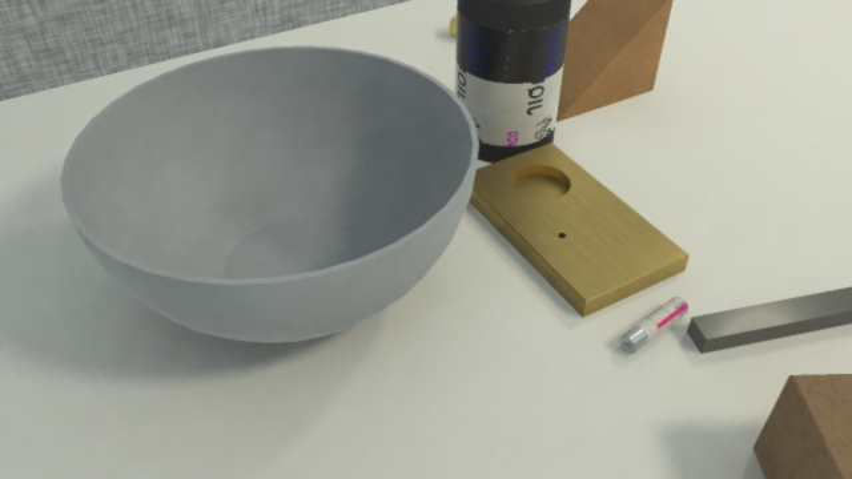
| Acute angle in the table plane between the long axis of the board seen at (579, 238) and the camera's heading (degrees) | 29 |
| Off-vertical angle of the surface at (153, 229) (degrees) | 38 |
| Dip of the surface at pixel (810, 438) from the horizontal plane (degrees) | 90 |
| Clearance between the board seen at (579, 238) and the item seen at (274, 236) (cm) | 4 |
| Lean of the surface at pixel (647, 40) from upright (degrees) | 0 |
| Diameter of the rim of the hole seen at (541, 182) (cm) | 4 |
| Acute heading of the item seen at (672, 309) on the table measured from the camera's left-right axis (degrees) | 39 |
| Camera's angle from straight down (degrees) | 48 |
